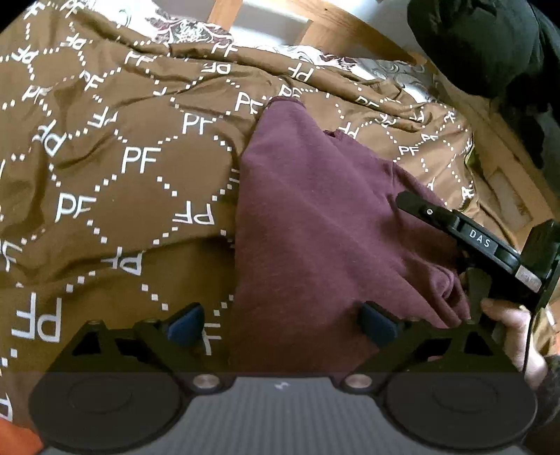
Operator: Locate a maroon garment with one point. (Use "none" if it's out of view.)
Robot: [315, 217]
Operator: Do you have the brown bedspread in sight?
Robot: yes
